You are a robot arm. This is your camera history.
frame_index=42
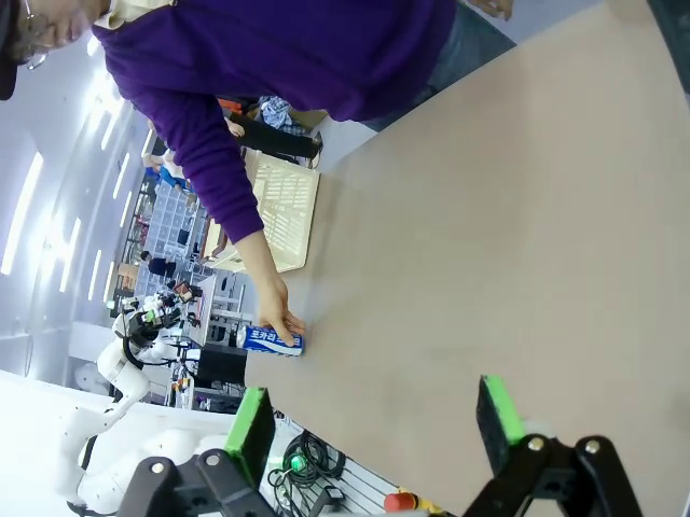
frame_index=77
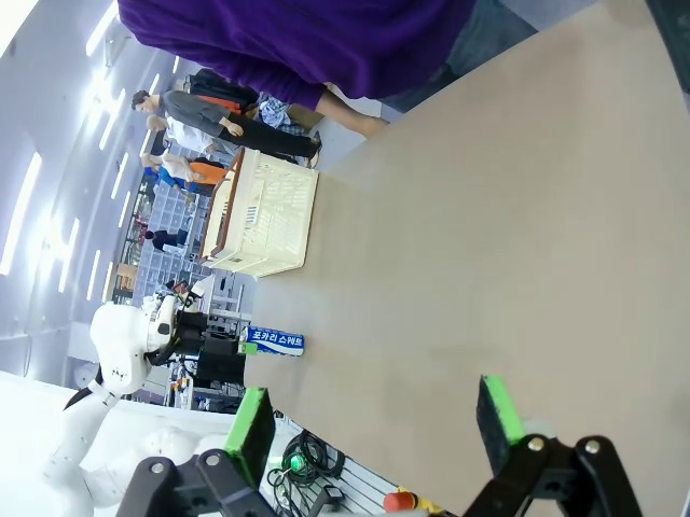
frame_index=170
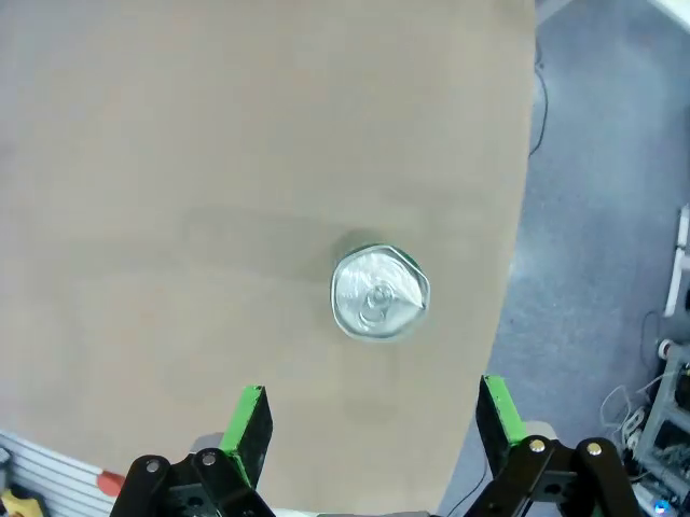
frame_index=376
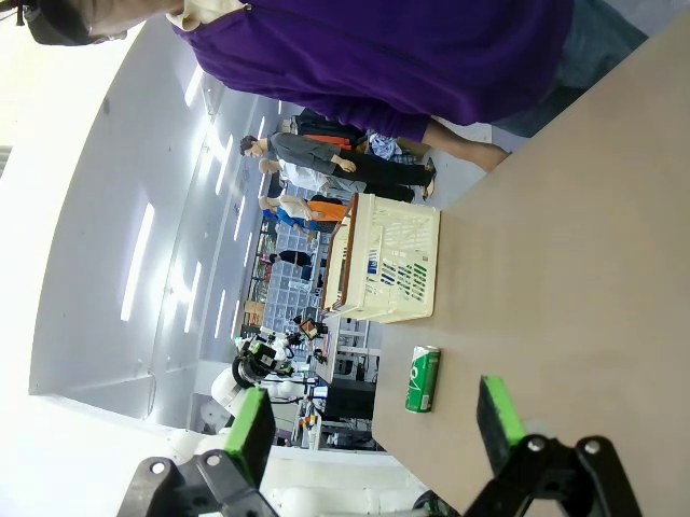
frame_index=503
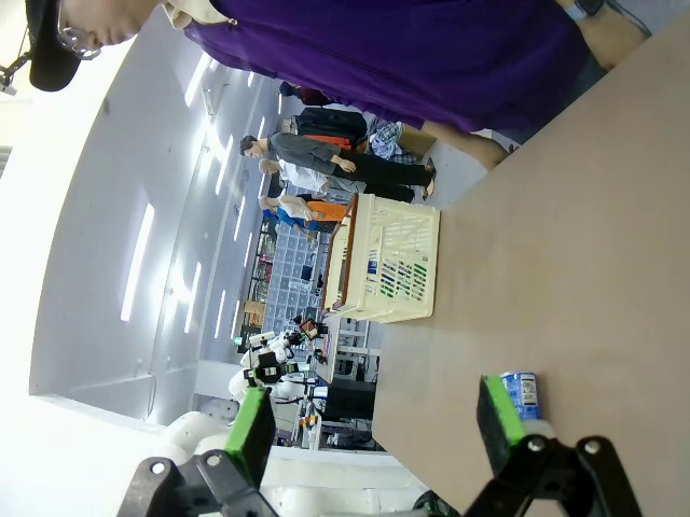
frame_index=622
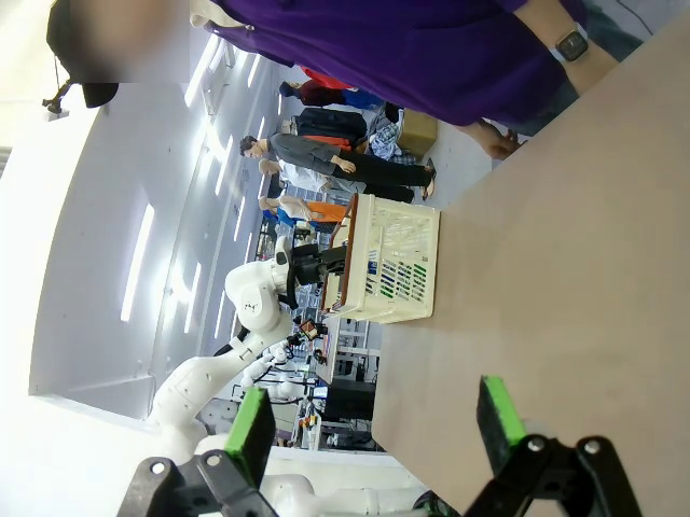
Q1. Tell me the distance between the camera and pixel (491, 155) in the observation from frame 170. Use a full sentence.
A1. As far as I can tell, pixel (491, 155) in the observation from frame 170 is 33.9 cm from the camera.

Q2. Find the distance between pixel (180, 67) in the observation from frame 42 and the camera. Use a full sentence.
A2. The camera is separated from pixel (180, 67) in the observation from frame 42 by 56.9 cm.

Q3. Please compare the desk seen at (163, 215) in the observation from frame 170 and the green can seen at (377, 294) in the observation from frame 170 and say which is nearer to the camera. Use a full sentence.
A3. Of the desk seen at (163, 215) in the observation from frame 170 and the green can seen at (377, 294) in the observation from frame 170, the shallower in depth is the green can.

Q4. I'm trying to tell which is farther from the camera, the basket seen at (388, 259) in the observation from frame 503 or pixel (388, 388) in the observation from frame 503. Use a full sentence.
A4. Between the basket seen at (388, 259) in the observation from frame 503 and pixel (388, 388) in the observation from frame 503, the one lying at greater depth is pixel (388, 388) in the observation from frame 503.

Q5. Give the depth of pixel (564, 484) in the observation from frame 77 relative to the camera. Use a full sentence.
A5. Looking through the camera, pixel (564, 484) in the observation from frame 77 is about 8.5 cm away.

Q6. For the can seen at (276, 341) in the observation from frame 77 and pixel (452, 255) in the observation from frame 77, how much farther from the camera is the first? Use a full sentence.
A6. The difference in camera distance, the can seen at (276, 341) in the observation from frame 77 minus pixel (452, 255) in the observation from frame 77, is 32.3 cm.

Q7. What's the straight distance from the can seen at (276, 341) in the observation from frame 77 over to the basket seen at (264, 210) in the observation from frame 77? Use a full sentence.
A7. distance from the can seen at (276, 341) in the observation from frame 77 to the basket seen at (264, 210) in the observation from frame 77 is roughly 30.3 cm

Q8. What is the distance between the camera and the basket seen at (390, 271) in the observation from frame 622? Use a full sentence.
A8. The distance between the lens and the basket seen at (390, 271) in the observation from frame 622 is 82.9 cm.

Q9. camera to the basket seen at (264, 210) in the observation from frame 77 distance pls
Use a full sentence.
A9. The depth of the basket seen at (264, 210) in the observation from frame 77 is 88.4 cm.

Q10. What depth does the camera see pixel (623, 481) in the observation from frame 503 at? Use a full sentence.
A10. The camera is separated from pixel (623, 481) in the observation from frame 503 by 6.8 cm.

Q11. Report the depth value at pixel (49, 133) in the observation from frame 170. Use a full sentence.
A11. The image puts pixel (49, 133) in the observation from frame 170 at a depth of 29.5 cm.

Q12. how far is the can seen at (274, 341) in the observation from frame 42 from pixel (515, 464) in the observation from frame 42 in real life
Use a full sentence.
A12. The straight-line distance between pixel (515, 464) in the observation from frame 42 and the can seen at (274, 341) in the observation from frame 42 is 77.5 cm.

